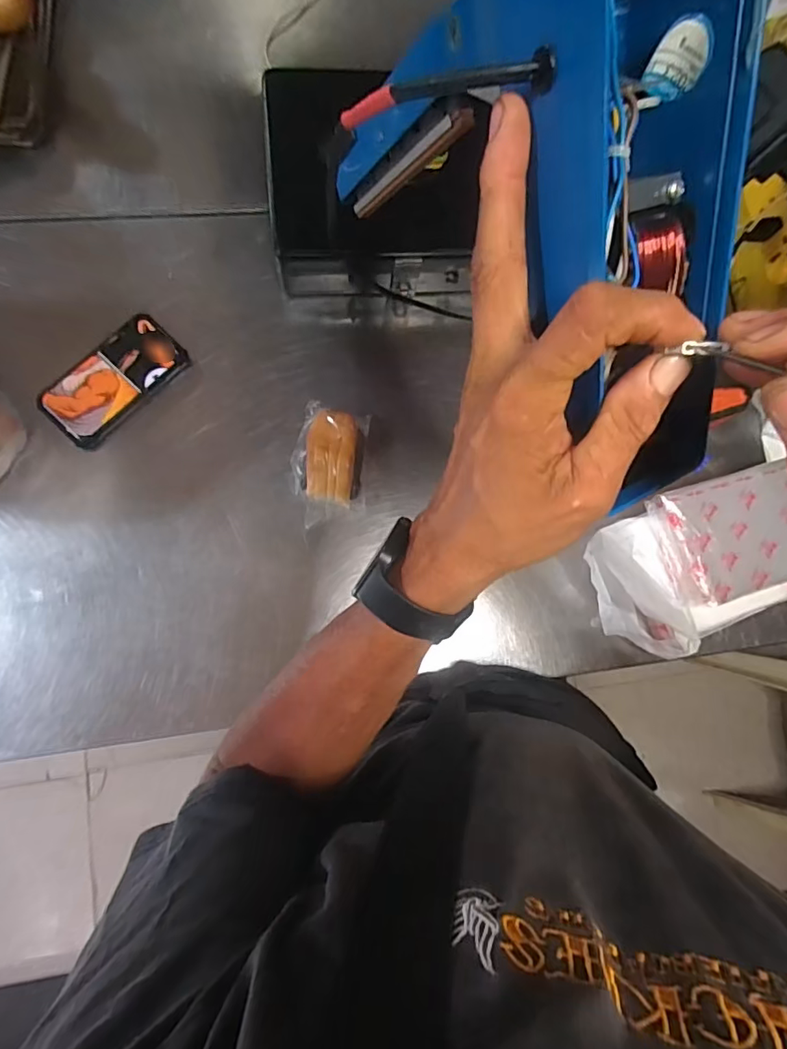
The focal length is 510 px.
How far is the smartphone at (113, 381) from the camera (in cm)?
58.7
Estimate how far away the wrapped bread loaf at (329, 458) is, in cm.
59.2
